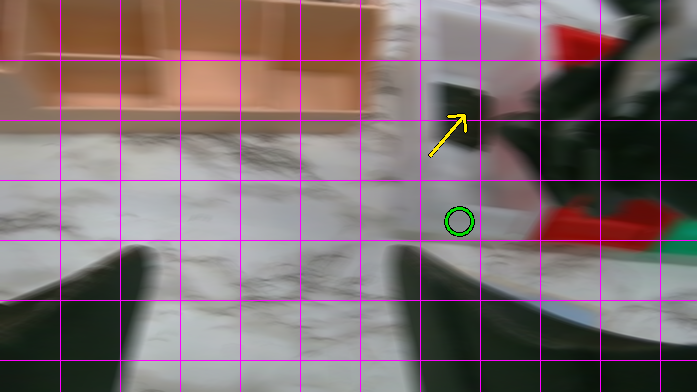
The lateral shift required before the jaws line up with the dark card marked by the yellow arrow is 6.7 in to the right.
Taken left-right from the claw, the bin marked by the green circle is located 5.5 in to the right.
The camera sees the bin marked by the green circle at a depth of 13.0 in.
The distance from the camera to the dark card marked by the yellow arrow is 15.5 in.
